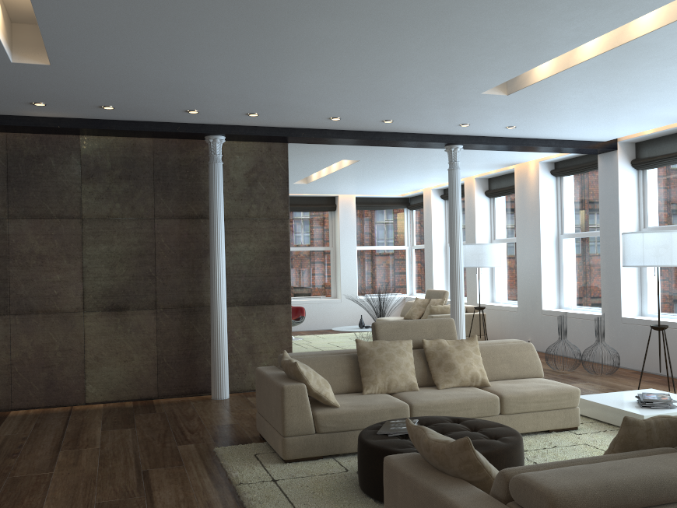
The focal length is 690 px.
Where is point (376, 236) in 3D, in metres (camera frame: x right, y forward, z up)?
(0.88, 16.14, 0.42)

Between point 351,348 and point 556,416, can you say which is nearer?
point 556,416

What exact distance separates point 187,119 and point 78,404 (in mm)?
3245

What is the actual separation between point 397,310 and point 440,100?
9700 mm

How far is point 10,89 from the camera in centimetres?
591

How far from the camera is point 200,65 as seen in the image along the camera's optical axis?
17.4 ft

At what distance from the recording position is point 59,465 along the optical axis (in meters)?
5.15

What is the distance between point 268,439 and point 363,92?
3116 mm

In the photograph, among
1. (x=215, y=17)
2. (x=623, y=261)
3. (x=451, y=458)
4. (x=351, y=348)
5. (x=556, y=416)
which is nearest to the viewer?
(x=451, y=458)

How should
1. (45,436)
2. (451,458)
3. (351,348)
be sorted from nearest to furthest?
(451,458), (45,436), (351,348)

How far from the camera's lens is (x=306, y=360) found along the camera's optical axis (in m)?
5.70

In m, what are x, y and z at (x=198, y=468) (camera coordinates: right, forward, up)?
(-1.01, 4.98, -1.55)

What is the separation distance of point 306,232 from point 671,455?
43.5ft

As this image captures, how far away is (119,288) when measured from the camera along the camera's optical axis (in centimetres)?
756

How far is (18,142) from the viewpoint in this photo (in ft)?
23.9

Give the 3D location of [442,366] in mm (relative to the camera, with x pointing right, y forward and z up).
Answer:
(882, 5837, -958)

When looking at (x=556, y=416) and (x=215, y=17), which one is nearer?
(x=215, y=17)

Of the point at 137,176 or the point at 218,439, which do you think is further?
the point at 137,176

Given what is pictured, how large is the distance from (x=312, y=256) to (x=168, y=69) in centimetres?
1037

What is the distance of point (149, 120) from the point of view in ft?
23.7

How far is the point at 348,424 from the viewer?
5107 millimetres

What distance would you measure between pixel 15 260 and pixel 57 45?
3234mm

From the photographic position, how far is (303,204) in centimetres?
1547
